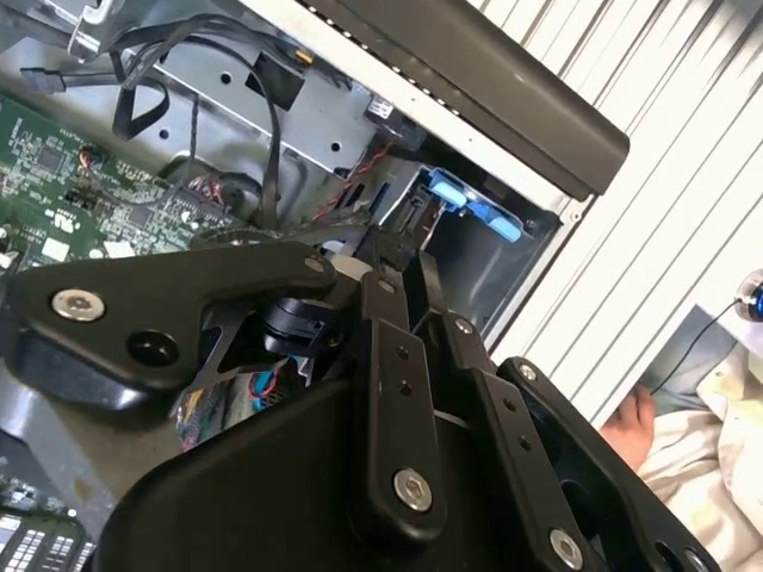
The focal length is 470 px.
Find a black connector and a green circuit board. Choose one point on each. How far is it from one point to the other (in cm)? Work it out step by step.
Black connector: pixel (41, 80), depth ≈ 27.2 cm
Green circuit board: pixel (60, 217), depth ≈ 29.8 cm
Gap across the image ≈ 7.7 cm
Depth gap = 29.8 - 27.2 = 2.6 cm
Distance = √(gap across the image² + depth gap²) = √(7.7² + 2.6²) = 8.1 cm
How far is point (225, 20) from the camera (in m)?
0.208
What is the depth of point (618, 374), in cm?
47.4
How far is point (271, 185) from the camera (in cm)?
24.0
